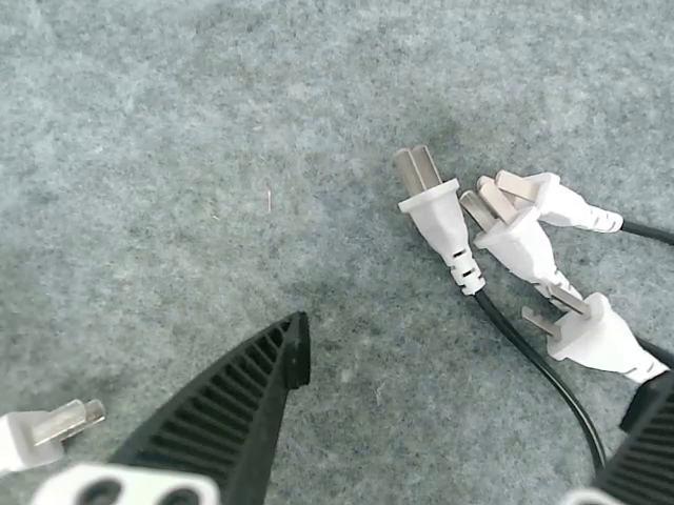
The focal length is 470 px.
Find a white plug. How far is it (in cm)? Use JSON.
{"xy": [32, 436], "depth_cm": 13.2}
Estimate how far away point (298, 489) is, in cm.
14.5
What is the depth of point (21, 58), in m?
0.170
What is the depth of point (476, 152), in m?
0.183
